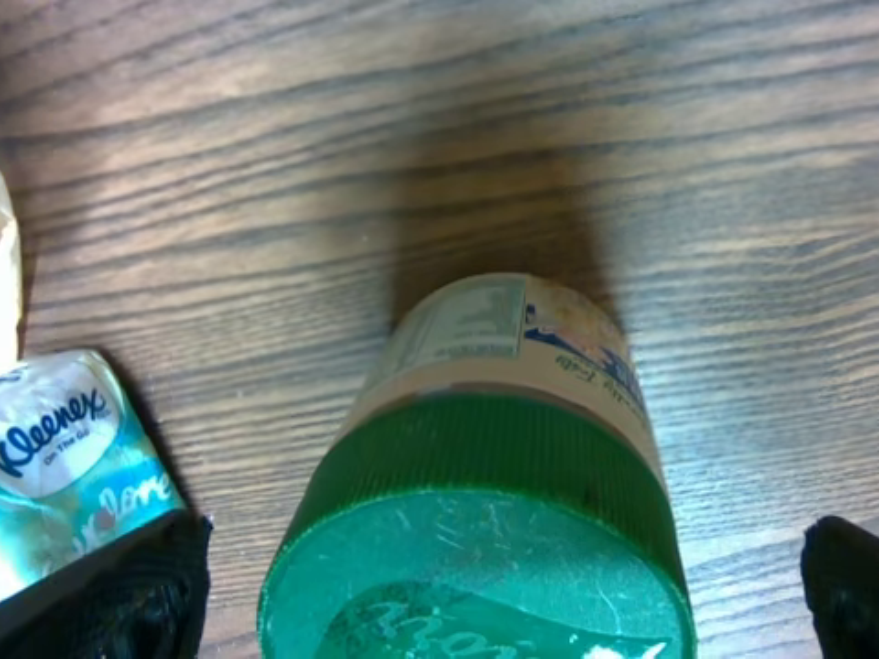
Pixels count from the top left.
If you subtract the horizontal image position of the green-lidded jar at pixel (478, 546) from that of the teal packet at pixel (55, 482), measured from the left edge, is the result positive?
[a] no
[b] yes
a
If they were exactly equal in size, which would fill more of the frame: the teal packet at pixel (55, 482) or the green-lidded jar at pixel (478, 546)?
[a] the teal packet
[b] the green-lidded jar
b
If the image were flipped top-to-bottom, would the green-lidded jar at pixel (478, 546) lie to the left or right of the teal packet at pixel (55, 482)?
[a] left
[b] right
b
